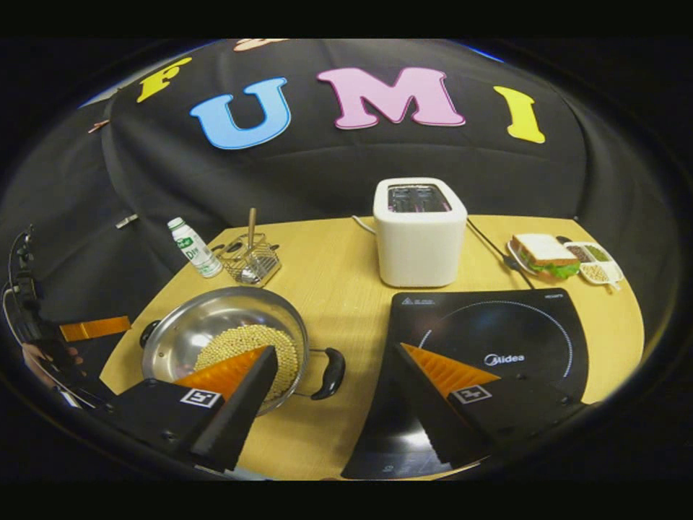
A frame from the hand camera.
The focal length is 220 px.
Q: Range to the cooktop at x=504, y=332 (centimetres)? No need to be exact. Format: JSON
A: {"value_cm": 19}
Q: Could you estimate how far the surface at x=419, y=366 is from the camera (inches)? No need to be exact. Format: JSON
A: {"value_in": 4}
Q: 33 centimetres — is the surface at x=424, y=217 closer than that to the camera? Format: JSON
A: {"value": true}
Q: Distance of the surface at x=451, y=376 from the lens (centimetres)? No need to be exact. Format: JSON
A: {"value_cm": 9}
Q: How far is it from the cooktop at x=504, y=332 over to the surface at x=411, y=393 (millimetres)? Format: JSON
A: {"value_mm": 180}
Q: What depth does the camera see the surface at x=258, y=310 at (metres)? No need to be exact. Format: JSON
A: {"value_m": 0.31}
